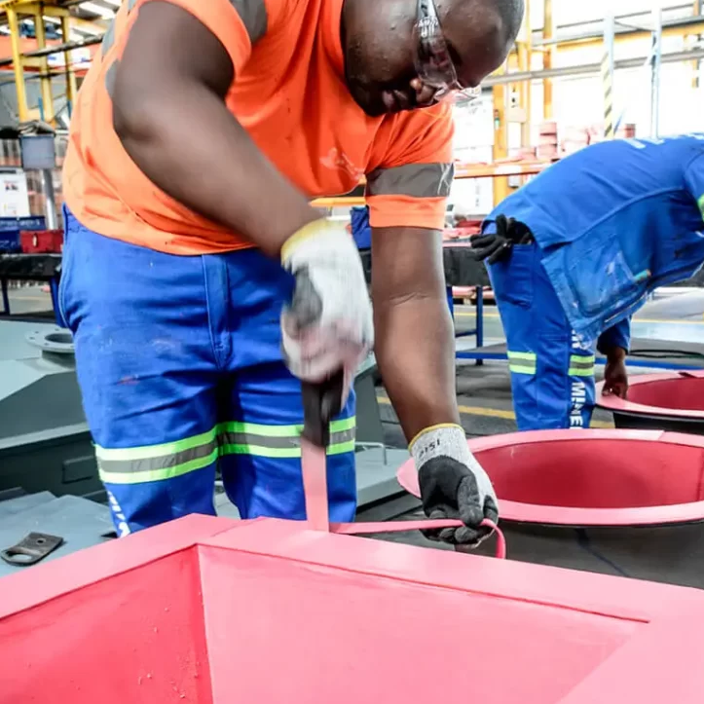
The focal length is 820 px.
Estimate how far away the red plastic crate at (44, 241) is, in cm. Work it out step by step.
Edge pixels: (20, 241), (63, 240)
Real size ~ 30.7 cm
Apparent size = sqrt((63 - 20)**2 + (241 - 240)**2) = 43 px
Depth = focal length * real size / apparent size = 820 * 30.7 / 43 = 585.4 cm
